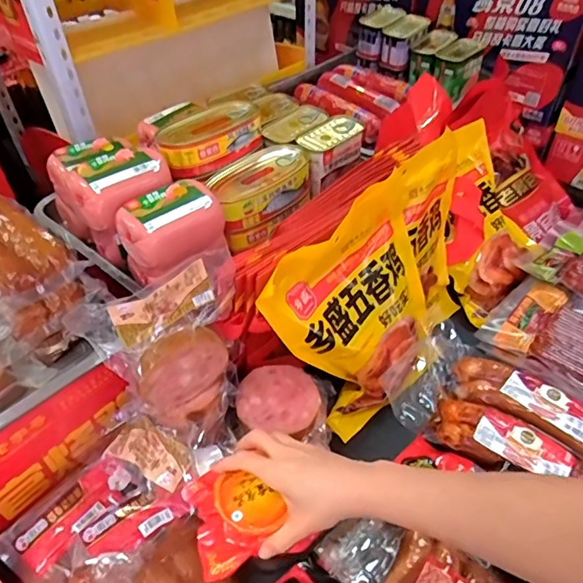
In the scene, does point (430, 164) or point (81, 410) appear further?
point (430, 164)

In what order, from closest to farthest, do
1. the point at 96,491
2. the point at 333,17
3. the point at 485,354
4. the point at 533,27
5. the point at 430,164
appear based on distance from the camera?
the point at 96,491 → the point at 430,164 → the point at 485,354 → the point at 533,27 → the point at 333,17

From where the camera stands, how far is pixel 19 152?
942mm

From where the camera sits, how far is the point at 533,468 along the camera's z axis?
0.591m

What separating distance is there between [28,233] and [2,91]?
56.7 centimetres

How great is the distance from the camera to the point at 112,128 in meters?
0.884

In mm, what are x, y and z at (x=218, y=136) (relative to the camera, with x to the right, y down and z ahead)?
(-85, -180, 585)

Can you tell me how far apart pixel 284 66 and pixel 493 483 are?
34.68 inches

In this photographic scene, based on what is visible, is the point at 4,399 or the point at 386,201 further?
the point at 386,201

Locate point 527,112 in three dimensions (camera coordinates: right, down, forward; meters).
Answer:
(0.426, -0.324, 0.909)

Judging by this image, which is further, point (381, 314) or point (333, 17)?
point (333, 17)

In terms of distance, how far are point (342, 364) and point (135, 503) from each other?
10.77 inches

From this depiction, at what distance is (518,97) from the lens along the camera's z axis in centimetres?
90.3

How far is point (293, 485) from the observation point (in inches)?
17.51

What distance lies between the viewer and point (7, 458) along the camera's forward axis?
49.2 centimetres

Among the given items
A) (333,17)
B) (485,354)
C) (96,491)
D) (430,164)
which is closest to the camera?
(96,491)

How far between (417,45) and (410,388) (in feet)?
1.934

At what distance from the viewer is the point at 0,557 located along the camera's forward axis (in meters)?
0.471

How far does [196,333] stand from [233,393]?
11.2 centimetres

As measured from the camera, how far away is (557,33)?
31.69 inches

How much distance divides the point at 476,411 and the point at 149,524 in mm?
407

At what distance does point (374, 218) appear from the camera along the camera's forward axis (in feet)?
1.948

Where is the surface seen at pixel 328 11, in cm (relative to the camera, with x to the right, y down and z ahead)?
(8.2, -61.4, 110.4)
